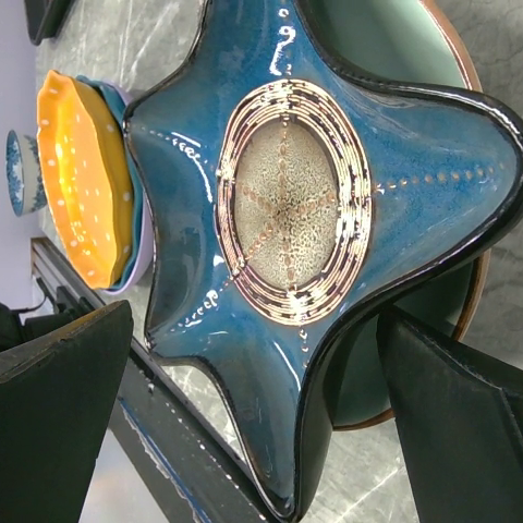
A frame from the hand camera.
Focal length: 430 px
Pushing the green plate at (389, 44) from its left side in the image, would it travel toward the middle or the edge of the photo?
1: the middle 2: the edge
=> 2
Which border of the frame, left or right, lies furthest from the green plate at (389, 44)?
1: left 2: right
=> 1
